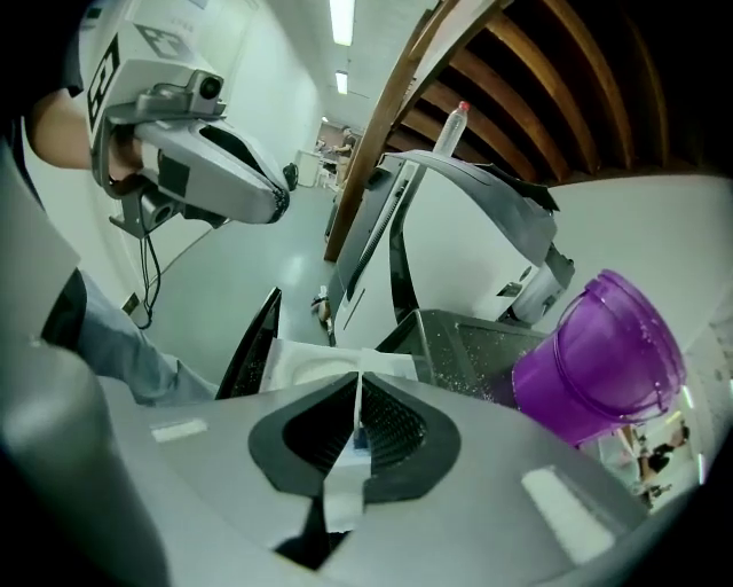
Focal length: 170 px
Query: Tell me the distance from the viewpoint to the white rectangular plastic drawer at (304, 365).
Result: 0.151m
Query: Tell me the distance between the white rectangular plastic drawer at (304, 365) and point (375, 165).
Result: 1.403m
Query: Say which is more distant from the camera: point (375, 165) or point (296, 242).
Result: Point (296, 242)
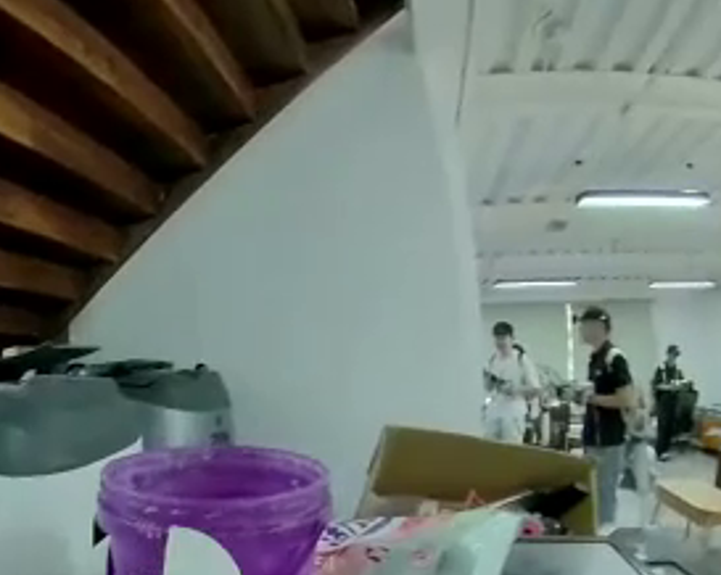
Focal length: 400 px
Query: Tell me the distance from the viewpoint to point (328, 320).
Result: 1.545m
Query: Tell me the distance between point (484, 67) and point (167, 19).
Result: 1.659m
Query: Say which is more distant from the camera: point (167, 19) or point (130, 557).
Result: Point (167, 19)
